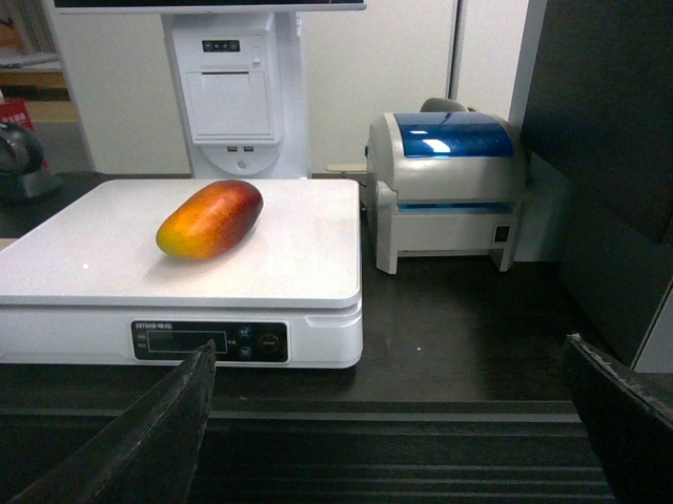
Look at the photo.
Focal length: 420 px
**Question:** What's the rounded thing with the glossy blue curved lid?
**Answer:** It looks like a compact white machine, possibly a label or receipt printer.

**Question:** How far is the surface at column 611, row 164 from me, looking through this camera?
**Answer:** 0.315m.

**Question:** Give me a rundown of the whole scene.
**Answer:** A white scale with a flat top and a black front control panel holds a single red and orange mango. Behind it is a white upright unit, and a white machine with a blue lid stands to the right on a dark surface. Dark gripper fingers come in from the lower left and right.

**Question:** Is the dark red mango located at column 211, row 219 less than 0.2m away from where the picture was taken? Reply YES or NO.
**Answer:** NO.

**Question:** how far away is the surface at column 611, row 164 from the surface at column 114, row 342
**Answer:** 0.419m.

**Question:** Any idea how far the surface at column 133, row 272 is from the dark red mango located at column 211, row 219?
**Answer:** 0.085m.

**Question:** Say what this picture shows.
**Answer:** A mango sits on a white weighing scale at what looks like a checkout counter, with a white and blue machine to its right.

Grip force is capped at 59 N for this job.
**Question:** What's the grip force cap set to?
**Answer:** The grip force cap is 59 N.

